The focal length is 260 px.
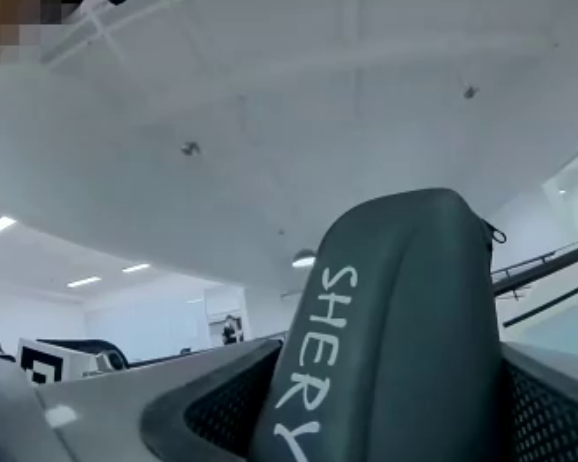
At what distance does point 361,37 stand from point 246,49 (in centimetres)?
122.4

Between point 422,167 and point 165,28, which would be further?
point 422,167

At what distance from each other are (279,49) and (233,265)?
3.800 meters

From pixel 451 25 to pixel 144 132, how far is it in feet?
12.449

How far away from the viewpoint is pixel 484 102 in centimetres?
318.1

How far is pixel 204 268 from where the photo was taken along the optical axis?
180.44 inches

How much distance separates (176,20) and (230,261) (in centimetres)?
387.3

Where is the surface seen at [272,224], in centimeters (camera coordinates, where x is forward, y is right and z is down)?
(580.9, -35.7, -12.8)

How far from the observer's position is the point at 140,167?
3168 millimetres

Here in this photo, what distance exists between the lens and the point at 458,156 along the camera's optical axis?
15.211 ft

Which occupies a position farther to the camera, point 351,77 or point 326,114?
point 326,114

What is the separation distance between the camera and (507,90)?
2895mm

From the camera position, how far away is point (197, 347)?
6.095 m

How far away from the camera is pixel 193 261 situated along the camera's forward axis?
435.5 centimetres

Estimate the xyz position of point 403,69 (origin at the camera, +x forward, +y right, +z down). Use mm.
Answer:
(2697, 1300, -2025)

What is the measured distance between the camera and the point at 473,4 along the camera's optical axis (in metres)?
1.787

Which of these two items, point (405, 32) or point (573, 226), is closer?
point (405, 32)

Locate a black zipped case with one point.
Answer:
(386, 408)
